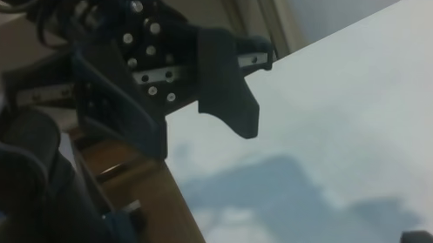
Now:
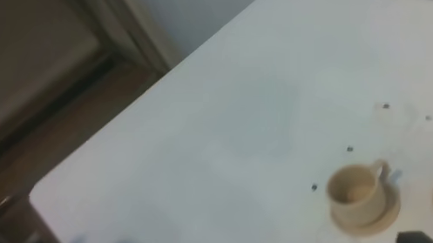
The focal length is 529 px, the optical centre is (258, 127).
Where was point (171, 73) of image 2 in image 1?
[314, 43]
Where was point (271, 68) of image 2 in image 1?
[426, 50]
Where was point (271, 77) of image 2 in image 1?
[425, 58]
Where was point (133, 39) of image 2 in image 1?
[272, 43]
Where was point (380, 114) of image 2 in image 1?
out of view
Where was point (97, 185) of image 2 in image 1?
[217, 125]
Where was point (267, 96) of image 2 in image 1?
[417, 74]
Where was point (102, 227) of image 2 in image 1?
[213, 162]
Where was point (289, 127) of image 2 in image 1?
out of view
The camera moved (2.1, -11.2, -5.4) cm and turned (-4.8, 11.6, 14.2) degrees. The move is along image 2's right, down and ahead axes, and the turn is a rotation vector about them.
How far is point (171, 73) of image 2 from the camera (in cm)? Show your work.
Same point in image 1: (314, 43)
Lens distortion: small
Corrected for the turn = (314, 43) rotated by (4.8, -11.6, -14.2) degrees = (179, -1)
Shift in y = -1 − 73 = -74 px
Pixels from centre = -1 − 127 = -128 px
Depth = (focal length × move down − pixels from centre × move ahead) ÷ shift = (529 × (-11.2) − (-128) × (-5.4)) ÷ (-74) = (-5924.8 − 691.2) ÷ (-74) = -6616 ÷ (-74) = 89.4 cm
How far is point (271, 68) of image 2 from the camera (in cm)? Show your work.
Same point in image 1: (426, 50)
Lens distortion: small
Corrected for the turn = (426, 50) rotated by (4.8, -11.6, -14.2) degrees = (288, -17)
Shift in y = -17 − 68 = -85 px
Pixels from centre = -17 − 127 = -144 px
Depth = (focal length × move down − pixels from centre × move ahead) ÷ shift = (529 × (-11.2) − (-144) × (-5.4)) ÷ (-85) = (-5924.8 − 777.6) ÷ (-85) = -6702.4 ÷ (-85) = 78.9 cm
